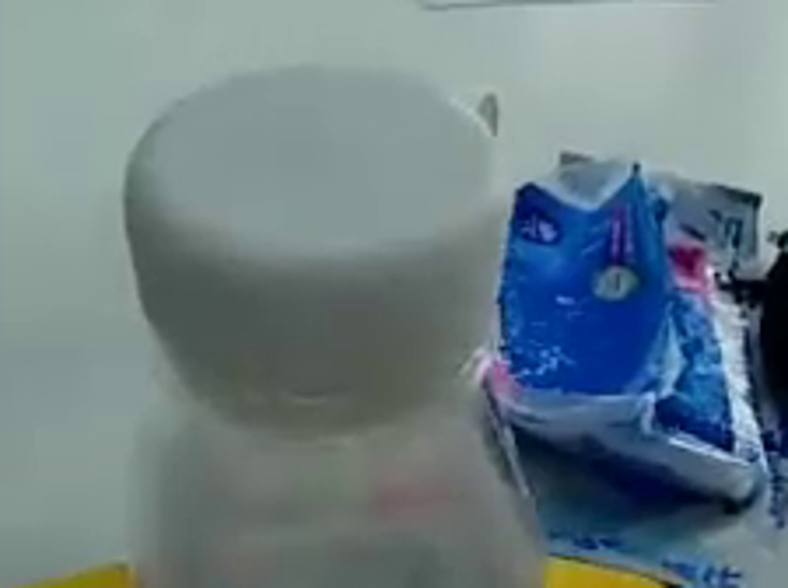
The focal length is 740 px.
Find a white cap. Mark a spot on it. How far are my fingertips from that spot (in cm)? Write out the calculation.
Where the fingertips would meet: pixel (326, 531), depth: about 12.4 cm
White cap: pixel (313, 211), depth: about 5.4 cm
Forward = object depth - fingertip depth = 5.4 - 12.4 = -7.0 cm
Right of the fingertips: about 0.1 cm
Down from the fingertips: about -5.3 cm
Distance = sqrt(forward^2 + right^2 + down^2) = sqrt((-7.0)^2 + 0.1^2 + (-5.3)^2) = 8.8 cm
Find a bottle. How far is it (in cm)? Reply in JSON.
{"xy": [337, 561], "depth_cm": 7.1}
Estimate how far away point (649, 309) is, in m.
0.243
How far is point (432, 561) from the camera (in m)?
0.074
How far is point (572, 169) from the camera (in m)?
0.328
